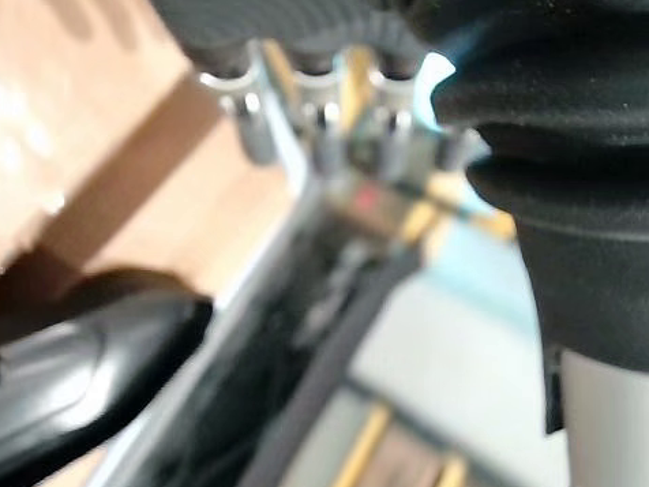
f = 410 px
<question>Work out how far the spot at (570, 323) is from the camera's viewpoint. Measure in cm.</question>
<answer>About 7 centimetres from the camera.</answer>
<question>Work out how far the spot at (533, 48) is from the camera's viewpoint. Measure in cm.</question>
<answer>About 5 centimetres from the camera.</answer>
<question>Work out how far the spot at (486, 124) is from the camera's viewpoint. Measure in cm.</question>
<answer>About 7 centimetres from the camera.</answer>
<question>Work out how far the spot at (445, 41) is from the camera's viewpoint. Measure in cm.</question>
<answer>About 6 centimetres from the camera.</answer>
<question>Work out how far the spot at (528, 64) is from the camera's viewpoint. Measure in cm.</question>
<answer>About 5 centimetres from the camera.</answer>
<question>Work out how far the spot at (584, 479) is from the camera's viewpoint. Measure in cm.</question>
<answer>About 7 centimetres from the camera.</answer>
